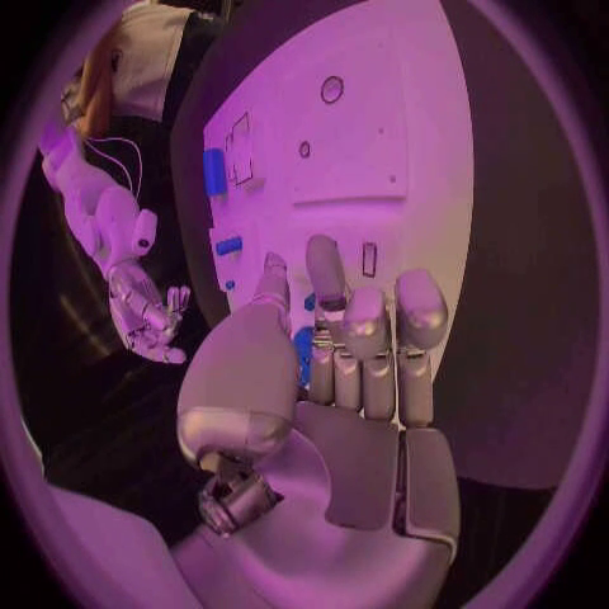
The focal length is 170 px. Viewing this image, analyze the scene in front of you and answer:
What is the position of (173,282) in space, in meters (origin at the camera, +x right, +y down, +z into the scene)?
(-0.470, -0.064, 0.510)

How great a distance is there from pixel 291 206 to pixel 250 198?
0.08 meters

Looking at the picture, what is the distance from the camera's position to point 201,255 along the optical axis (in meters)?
0.40

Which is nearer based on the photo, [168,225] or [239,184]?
[239,184]

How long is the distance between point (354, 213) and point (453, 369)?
141mm

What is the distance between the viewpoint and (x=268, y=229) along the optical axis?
20.6 cm

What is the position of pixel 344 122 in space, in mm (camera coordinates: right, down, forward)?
(30, -116, 108)

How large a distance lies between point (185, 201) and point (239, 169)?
0.34 meters

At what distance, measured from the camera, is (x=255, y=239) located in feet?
0.73

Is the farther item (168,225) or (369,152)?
(168,225)

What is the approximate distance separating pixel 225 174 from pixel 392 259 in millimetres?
259

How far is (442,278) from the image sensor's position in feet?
0.35

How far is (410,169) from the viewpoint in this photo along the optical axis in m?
0.10

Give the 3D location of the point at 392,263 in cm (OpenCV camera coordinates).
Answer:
(6.8, -2.6, 12.7)

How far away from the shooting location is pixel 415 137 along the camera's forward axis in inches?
3.36

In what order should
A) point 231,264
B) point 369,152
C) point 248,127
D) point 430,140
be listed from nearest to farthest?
1. point 430,140
2. point 369,152
3. point 248,127
4. point 231,264

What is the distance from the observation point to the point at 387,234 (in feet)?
0.40

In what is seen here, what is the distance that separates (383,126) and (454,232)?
0.08 metres

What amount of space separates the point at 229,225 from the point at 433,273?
0.27 m

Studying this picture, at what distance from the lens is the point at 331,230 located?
152 mm

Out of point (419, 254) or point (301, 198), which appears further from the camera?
point (301, 198)

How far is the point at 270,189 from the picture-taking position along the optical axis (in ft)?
0.60

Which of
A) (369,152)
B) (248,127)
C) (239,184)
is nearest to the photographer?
(369,152)
